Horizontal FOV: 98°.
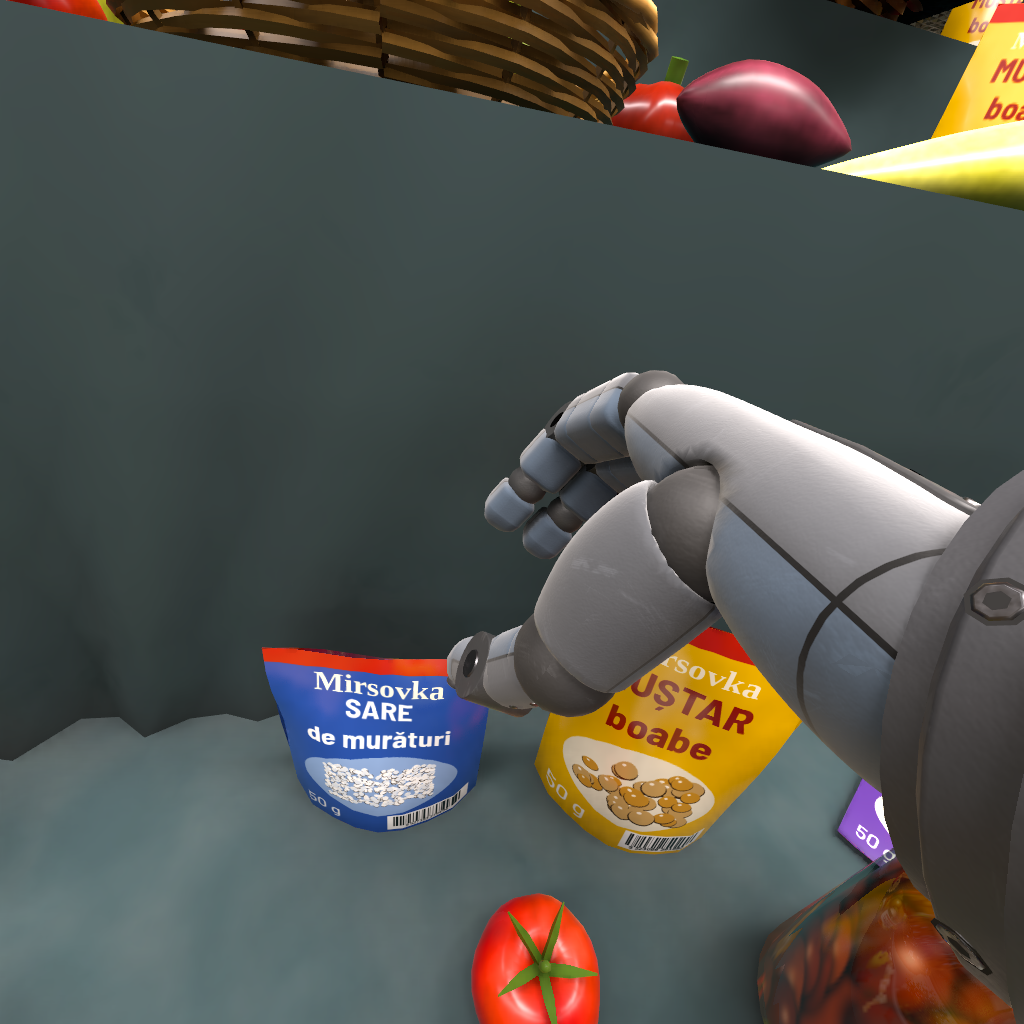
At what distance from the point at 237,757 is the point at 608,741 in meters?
0.189

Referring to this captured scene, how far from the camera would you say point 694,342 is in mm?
178

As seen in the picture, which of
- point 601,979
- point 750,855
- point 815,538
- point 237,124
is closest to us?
point 815,538

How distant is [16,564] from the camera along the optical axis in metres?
0.175

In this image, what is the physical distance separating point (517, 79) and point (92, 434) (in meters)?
0.189

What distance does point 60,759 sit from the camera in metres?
0.218

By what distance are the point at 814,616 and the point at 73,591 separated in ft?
0.874

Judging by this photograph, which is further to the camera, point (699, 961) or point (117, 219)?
point (699, 961)

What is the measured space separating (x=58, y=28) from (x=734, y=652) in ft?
0.852

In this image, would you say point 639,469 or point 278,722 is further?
point 278,722

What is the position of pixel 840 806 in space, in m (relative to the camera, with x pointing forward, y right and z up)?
(0.247, 0.183, -0.164)

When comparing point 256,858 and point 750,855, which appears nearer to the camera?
point 256,858

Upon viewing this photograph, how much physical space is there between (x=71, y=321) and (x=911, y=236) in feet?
0.971

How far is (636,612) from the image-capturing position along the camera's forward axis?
0.237 ft

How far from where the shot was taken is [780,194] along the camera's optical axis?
0.154 meters

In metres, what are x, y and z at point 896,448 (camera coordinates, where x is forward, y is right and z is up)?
(0.227, 0.197, 0.033)

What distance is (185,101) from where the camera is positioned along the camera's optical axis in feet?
0.384

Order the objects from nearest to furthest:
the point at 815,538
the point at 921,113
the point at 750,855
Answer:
1. the point at 815,538
2. the point at 750,855
3. the point at 921,113

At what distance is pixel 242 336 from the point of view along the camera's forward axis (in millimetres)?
147

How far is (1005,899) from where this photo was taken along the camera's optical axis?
30 mm

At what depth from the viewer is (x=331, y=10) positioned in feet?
0.403

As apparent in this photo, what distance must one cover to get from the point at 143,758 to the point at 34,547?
120 millimetres

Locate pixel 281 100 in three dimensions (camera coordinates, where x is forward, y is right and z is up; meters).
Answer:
(0.120, -0.063, 0.112)
